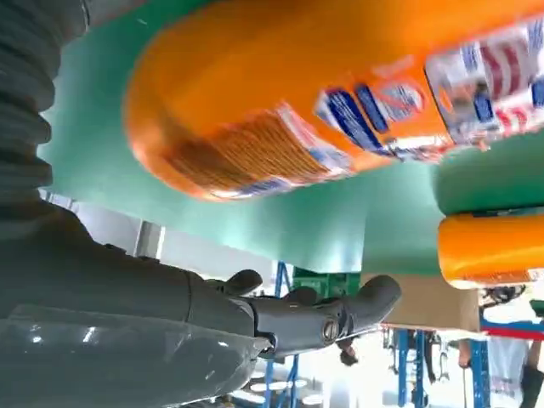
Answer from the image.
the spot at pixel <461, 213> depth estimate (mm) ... 376
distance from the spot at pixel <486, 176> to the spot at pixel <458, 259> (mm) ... 108
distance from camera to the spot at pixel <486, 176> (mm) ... 288
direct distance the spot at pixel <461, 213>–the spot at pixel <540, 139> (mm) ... 160
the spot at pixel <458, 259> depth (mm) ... 359
